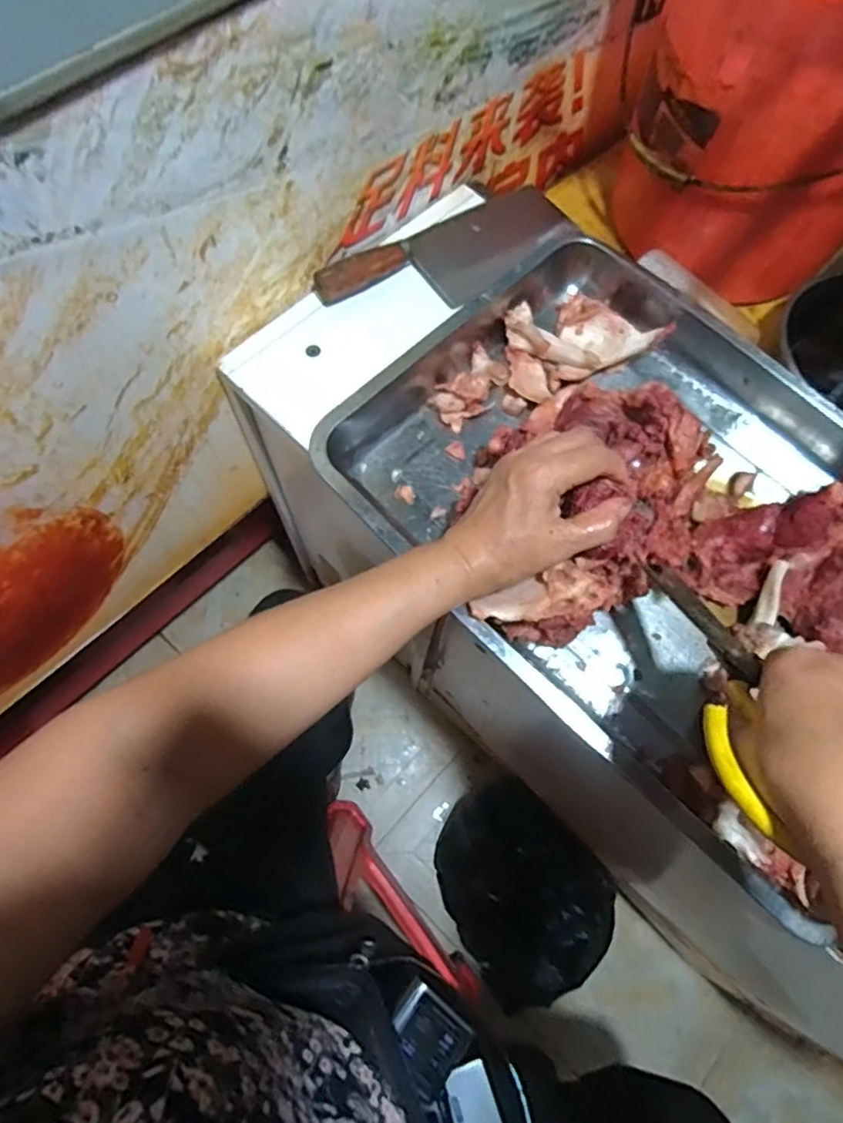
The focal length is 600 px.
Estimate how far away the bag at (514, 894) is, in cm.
92.9
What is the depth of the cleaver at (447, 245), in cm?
60.0
